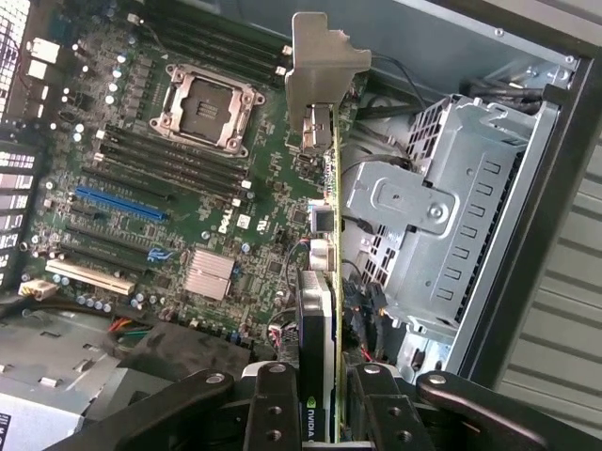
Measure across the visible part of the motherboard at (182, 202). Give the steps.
Physical size ≈ 30.9 cm
Opposite edges: (155, 315), (227, 21)
Size in pixels = sqrt((227 - 155)^2 + (315 - 21)^2) = 303 px
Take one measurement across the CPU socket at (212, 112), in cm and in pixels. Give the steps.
Physical size ≈ 8.4 cm
Opposite edges: (166, 98), (246, 123)
Size in pixels = sqrt((246 - 166)^2 + (123 - 98)^2) = 84 px
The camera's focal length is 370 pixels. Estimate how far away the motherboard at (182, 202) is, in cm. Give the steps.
Depth = focal length * physical size / size in pixels = 370 * 30.9 / 303 = 37.7 cm
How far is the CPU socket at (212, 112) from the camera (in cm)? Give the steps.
Depth = focal length * physical size / size in pixels = 370 * 8.4 / 84 = 37.0 cm
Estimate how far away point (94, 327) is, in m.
0.37
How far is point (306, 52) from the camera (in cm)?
12.1
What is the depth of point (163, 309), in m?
0.39
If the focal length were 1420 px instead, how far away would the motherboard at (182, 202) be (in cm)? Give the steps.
Depth = focal length * physical size / size in pixels = 1420 * 30.9 / 303 = 144.8 cm
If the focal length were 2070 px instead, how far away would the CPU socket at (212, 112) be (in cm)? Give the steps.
Depth = focal length * physical size / size in pixels = 2070 * 8.4 / 84 = 207.0 cm
